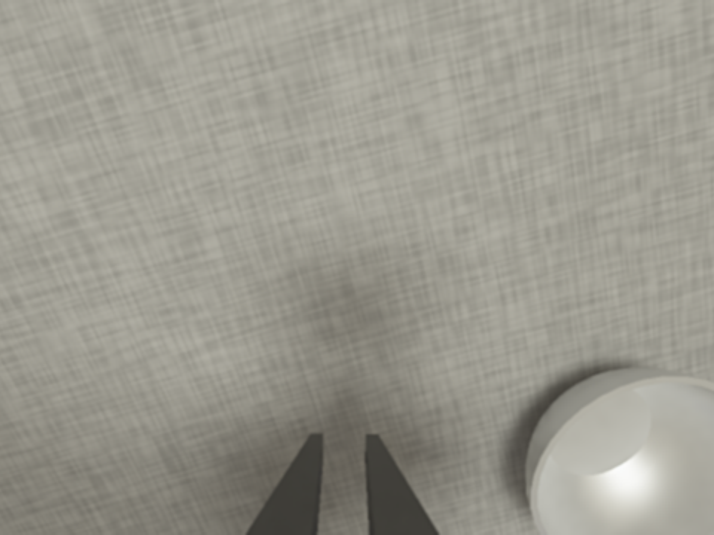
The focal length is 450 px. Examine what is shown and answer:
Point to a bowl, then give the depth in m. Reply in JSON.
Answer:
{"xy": [641, 456], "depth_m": 0.238}

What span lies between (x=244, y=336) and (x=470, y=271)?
0.107 metres

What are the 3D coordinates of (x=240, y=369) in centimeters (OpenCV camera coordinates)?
(-5.5, 4.8, 21.1)

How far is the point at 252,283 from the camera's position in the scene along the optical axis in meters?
0.199

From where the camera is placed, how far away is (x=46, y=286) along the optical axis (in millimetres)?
192

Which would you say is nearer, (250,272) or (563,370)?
(250,272)

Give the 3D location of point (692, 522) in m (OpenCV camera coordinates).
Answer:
(0.160, 0.122, 0.219)

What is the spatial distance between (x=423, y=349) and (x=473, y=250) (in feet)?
0.173

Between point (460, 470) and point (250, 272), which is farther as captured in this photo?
point (460, 470)

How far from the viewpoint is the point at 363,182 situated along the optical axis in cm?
19.1

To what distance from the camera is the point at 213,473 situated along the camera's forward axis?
0.226 m

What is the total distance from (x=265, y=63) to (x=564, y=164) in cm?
13.1

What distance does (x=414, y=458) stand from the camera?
0.767 feet

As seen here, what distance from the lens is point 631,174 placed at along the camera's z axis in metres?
0.200

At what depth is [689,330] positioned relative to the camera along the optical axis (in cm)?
22.6

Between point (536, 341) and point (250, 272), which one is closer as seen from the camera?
point (250, 272)

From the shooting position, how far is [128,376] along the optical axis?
207mm

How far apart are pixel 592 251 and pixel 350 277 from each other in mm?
112
